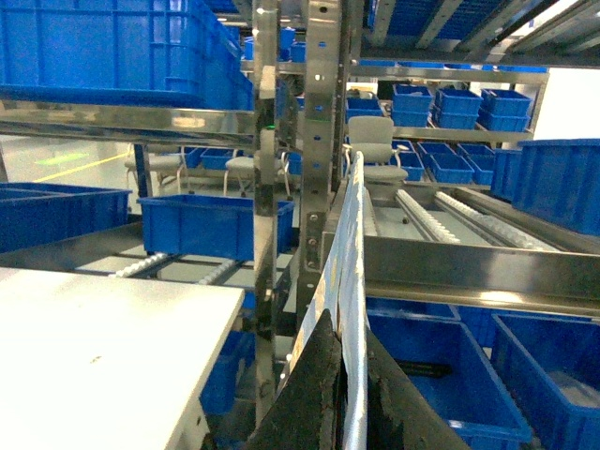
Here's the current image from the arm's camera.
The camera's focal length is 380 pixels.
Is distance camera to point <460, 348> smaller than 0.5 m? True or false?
false
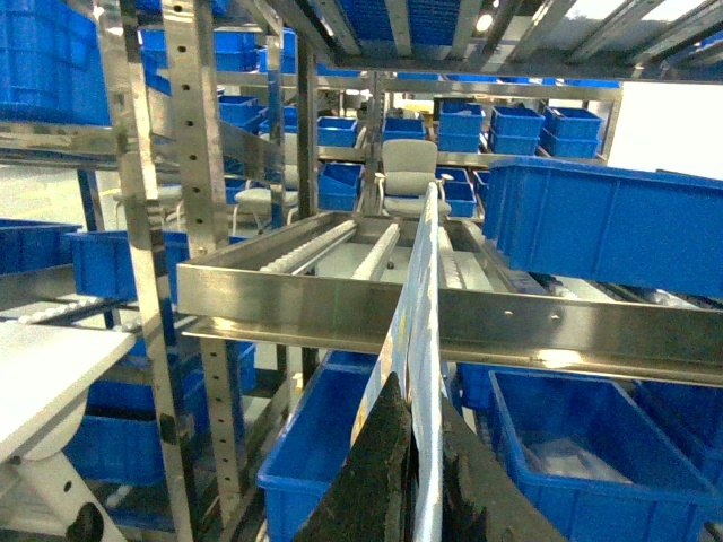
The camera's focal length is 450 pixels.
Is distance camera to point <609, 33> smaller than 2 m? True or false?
true
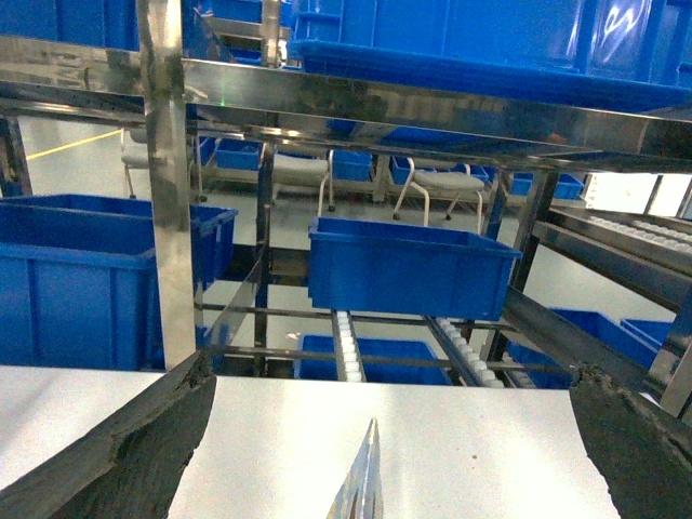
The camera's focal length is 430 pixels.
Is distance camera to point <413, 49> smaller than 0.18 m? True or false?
false
